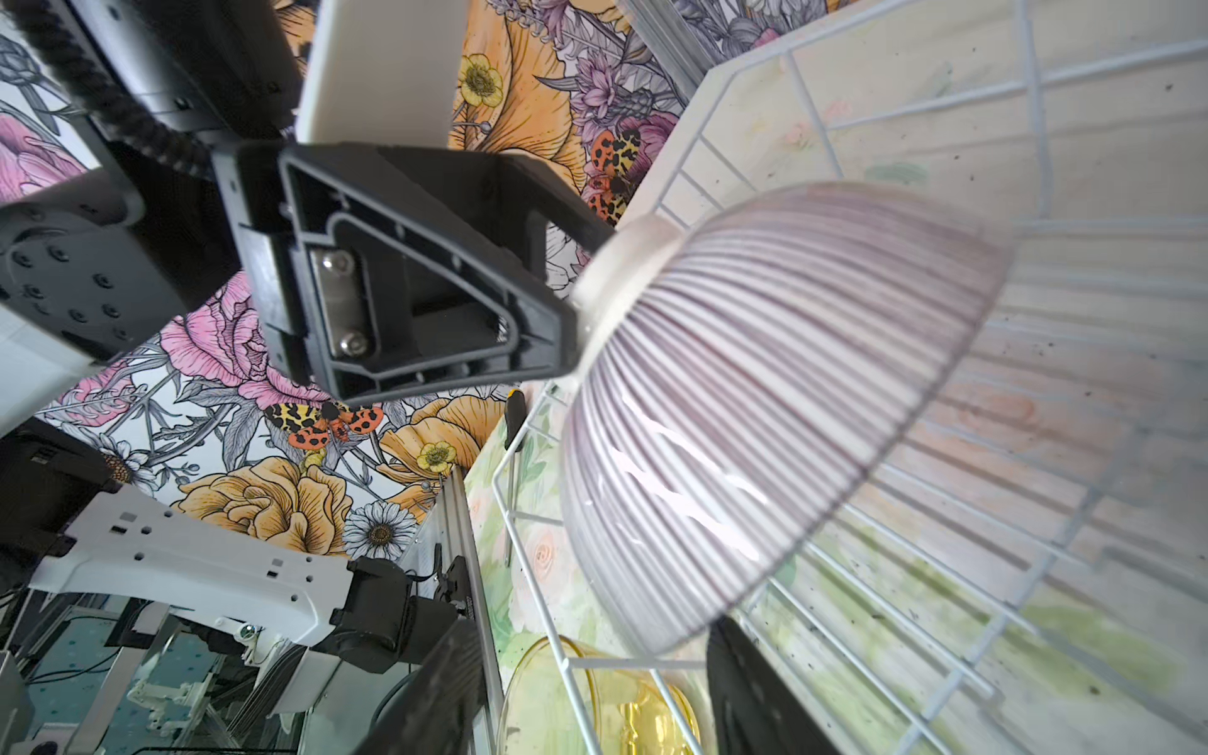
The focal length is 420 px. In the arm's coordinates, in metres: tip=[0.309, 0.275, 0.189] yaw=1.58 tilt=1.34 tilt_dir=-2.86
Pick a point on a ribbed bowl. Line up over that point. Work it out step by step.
Ribbed bowl: at (777, 355)
Where the gripper would land: (897, 722)
Gap right in the picture ≈ 0.067 m (as if seen from straight overhead; perspective puts the point's pixel left of the landing spot)
Gap up in the picture ≈ 0.013 m
Picture right, in the arm's axes = (cos(yaw), sin(yaw)) = (cos(1.58), sin(1.58)) = (-0.009, 1.000)
Picture up, in the arm's axes = (-sin(yaw), cos(yaw)) = (-1.000, -0.009)
Move = gap right × picture right + gap up × picture up = 0.067 × (-0.009, 1.000) + 0.013 × (-1.000, -0.009) = (-0.014, 0.067) m
New position = tip + move = (0.309, 0.275) + (-0.014, 0.067) = (0.295, 0.342) m
Distance to move = √((-0.014)² + 0.067²) = 0.068 m
Lined up already (within 0.02 m)? 0.068 ≥ 0.02, so no
